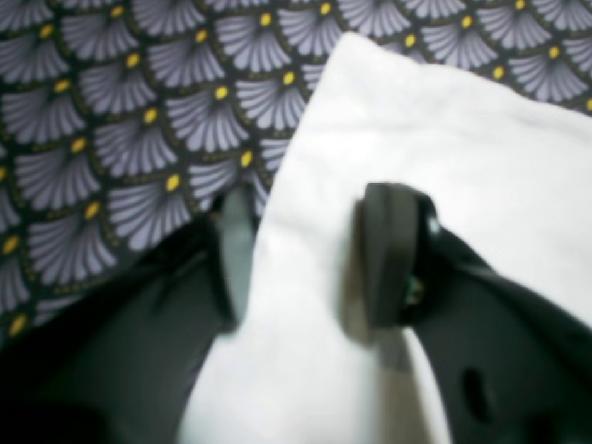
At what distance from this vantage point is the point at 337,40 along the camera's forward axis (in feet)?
0.467

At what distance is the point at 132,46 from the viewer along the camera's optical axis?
5.50 inches

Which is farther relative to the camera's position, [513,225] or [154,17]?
[154,17]

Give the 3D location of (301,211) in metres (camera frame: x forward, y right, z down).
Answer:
(0.118, 0.002, -0.004)

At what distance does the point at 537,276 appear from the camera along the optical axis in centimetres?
11.1

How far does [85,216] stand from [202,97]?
0.195 feet

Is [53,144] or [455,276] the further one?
[53,144]

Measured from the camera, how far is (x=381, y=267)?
8.8 centimetres

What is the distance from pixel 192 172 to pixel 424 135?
3.42 inches

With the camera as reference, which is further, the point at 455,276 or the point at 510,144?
the point at 510,144

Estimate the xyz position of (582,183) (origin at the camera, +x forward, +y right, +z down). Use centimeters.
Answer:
(12.2, 10.8, -1.4)

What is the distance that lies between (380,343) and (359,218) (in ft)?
0.135

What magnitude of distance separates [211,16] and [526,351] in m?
0.158

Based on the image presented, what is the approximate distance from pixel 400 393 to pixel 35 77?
17.3 centimetres

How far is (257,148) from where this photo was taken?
127mm

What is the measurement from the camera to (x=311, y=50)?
0.461 ft

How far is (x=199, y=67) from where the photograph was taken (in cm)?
13.7

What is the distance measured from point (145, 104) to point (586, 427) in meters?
0.149

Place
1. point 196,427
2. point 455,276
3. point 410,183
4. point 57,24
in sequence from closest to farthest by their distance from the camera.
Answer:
point 455,276, point 196,427, point 410,183, point 57,24

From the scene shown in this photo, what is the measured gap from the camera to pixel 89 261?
0.115m

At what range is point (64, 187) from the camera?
122 millimetres

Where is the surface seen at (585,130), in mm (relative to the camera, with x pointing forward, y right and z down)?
(129, 115, -36)

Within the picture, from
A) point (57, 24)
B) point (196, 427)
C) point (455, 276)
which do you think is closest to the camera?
point (455, 276)
